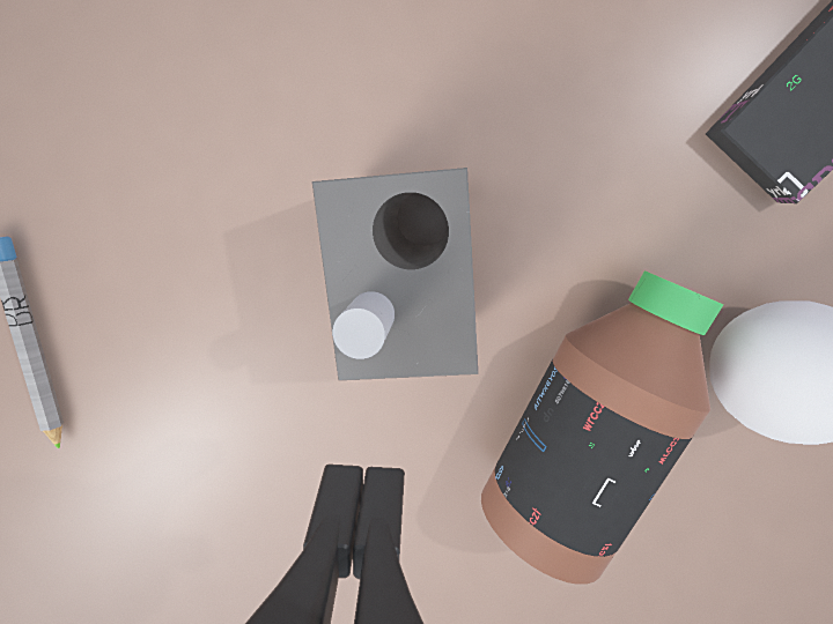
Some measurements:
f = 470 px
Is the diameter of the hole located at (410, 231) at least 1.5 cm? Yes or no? yes
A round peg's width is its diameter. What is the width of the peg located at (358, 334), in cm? around 1.5 cm
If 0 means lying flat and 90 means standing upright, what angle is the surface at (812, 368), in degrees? around 34°
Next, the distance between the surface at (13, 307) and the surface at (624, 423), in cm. around 28.1 cm
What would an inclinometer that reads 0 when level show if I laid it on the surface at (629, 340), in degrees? around 54°
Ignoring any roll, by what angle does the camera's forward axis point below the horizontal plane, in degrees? around 75°
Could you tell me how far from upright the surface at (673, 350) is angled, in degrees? around 55°
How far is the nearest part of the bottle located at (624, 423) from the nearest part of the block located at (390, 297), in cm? around 3.4 cm
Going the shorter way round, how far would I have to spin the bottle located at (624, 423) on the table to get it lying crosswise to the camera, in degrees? around 67°
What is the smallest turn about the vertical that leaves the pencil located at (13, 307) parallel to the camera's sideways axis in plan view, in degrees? around 86°
